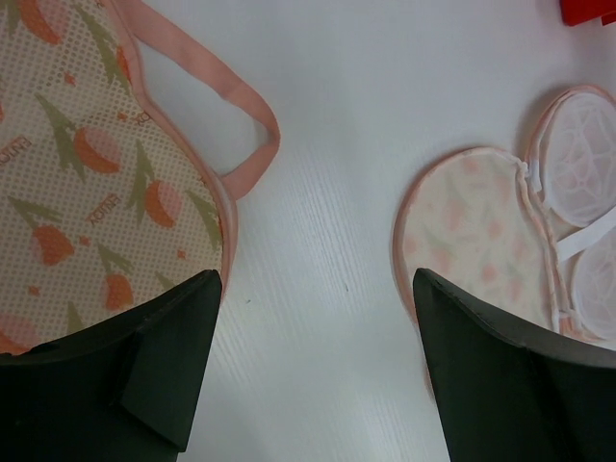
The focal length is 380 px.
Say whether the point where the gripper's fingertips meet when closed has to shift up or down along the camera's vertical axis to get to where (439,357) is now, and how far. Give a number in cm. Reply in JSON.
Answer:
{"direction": "down", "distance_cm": 2.0}

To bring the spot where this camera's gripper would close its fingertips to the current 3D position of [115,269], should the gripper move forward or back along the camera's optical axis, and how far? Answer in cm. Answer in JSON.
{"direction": "forward", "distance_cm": 7.5}

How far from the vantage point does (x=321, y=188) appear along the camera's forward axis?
30.6 cm

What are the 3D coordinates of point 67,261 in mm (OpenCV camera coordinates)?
(-141, 17, 214)

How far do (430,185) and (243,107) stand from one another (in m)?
0.183

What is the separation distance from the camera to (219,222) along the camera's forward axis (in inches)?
9.62

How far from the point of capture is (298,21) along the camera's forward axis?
0.289m

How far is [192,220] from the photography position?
239 mm

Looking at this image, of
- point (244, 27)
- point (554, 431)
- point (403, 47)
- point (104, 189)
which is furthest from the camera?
point (403, 47)

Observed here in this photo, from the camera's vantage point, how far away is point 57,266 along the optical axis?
0.212 m

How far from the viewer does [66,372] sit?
0.060 meters

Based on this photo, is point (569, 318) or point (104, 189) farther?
point (569, 318)

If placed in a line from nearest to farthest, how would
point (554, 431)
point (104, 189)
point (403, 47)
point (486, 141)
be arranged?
point (554, 431) → point (104, 189) → point (403, 47) → point (486, 141)

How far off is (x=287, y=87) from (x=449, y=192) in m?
0.181

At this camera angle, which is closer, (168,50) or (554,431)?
(554,431)

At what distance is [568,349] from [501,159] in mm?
353

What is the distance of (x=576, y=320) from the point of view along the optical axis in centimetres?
44.0

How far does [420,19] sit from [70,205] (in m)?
0.320

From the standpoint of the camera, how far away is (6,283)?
20.1 centimetres

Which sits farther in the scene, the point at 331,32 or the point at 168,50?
the point at 331,32

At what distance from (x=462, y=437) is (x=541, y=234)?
38.1 centimetres

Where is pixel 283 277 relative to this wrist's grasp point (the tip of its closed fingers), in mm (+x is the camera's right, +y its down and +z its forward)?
(-24, 17, 148)

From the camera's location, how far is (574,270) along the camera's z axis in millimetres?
429

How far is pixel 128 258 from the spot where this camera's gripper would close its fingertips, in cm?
13.7

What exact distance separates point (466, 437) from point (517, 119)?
1.291 feet

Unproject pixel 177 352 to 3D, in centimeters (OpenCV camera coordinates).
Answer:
(-3.8, 3.4, 10.5)

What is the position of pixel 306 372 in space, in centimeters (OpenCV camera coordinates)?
(-0.5, 11.7, 31.1)
